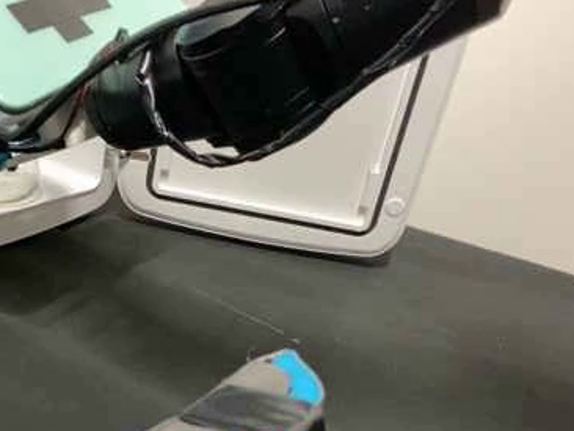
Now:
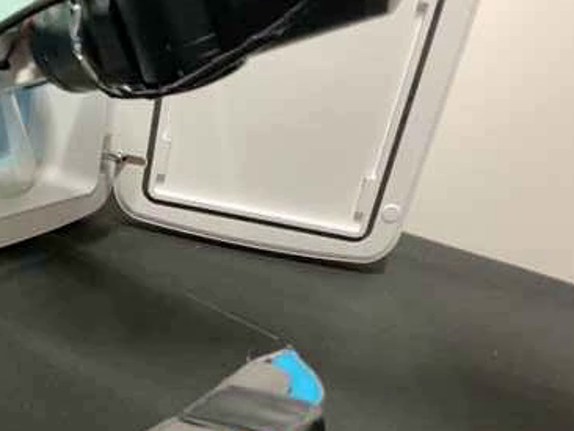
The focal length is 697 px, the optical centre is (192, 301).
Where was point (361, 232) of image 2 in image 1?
[365, 226]
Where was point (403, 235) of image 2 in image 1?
[407, 229]
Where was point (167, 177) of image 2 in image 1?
[171, 173]
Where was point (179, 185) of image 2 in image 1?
[183, 181]
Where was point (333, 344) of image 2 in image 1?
[338, 338]
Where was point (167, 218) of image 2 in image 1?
[170, 213]
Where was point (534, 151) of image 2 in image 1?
[536, 144]
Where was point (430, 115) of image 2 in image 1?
[433, 108]
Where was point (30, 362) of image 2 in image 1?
[37, 358]
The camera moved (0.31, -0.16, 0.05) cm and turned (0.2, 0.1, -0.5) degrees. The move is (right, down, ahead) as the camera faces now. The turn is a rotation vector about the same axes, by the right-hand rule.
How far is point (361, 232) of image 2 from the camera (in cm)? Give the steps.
Match in image 1: (365, 226)
Lens distortion: small
With the camera's turn undone = (365, 226) rotated by (-0.2, -0.1, 0.5) degrees = (364, 230)
Parallax in x = 364 - 361 = 3 px, too small to triangulate
Depth ≈ 62.9 cm
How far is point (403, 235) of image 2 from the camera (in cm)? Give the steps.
Match in image 1: (407, 229)
Lens distortion: small
With the camera's turn undone = (407, 229) rotated by (-0.2, -0.1, 0.5) degrees = (406, 233)
Parallax in x = 406 - 403 = 3 px, too small to triangulate
Depth ≈ 76.6 cm
